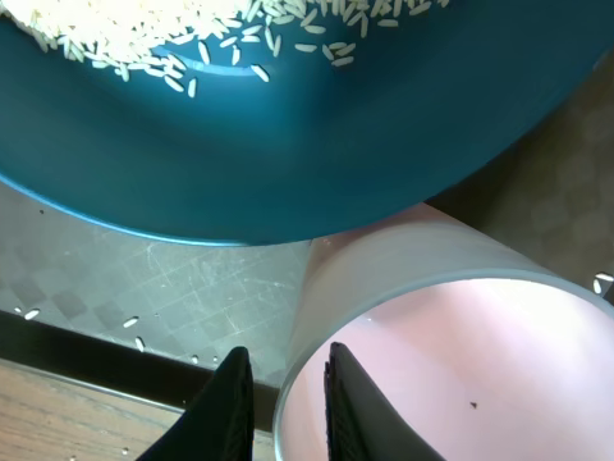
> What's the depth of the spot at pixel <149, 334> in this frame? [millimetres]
174 mm
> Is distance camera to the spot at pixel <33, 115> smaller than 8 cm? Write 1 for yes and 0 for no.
0
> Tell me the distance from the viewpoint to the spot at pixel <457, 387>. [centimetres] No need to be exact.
14 cm
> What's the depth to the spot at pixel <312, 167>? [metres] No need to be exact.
0.13 m
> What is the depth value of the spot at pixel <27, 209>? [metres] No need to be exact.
0.15 m
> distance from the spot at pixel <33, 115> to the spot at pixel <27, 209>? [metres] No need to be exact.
0.06 m
